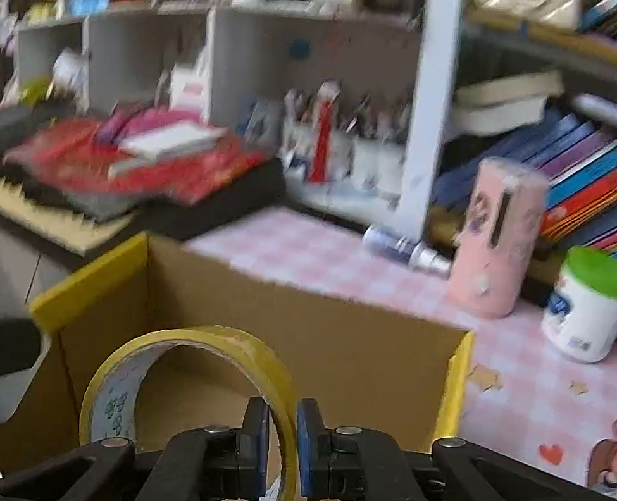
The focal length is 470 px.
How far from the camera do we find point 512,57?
0.569 meters

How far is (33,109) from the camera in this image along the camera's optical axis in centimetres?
100.9

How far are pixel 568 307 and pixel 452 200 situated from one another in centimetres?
24.8

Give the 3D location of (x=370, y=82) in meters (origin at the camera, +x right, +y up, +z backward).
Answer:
(0.122, 0.327, -0.875)

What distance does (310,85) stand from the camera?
942mm

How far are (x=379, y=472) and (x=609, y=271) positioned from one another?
0.470m

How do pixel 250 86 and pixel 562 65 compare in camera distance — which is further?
pixel 250 86

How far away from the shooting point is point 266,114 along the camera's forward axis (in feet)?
2.809

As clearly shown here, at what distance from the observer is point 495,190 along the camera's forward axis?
455mm

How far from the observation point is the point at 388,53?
839 mm

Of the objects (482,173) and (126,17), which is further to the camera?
(126,17)

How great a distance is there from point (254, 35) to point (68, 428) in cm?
77.2

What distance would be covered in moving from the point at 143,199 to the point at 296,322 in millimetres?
330

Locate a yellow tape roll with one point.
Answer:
[197, 340]

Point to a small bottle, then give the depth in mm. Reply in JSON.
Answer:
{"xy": [406, 246], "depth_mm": 579}

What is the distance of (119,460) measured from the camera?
74 millimetres

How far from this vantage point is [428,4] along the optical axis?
19.44 inches

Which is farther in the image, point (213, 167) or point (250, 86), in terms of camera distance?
point (250, 86)

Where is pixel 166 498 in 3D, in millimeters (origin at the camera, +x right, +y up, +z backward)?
(-21, -37, -63)
